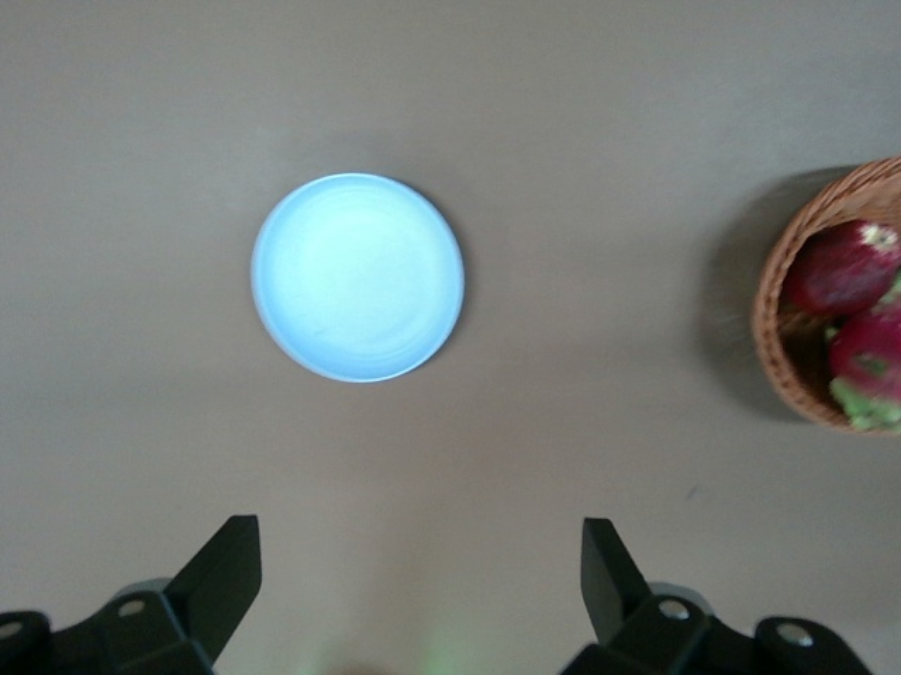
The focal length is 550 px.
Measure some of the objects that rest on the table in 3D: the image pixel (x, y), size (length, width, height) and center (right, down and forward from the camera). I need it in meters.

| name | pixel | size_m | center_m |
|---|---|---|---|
| light blue plate | [358, 277] | [0.198, 0.194, 0.022] | [-0.087, -0.055, 0.532] |

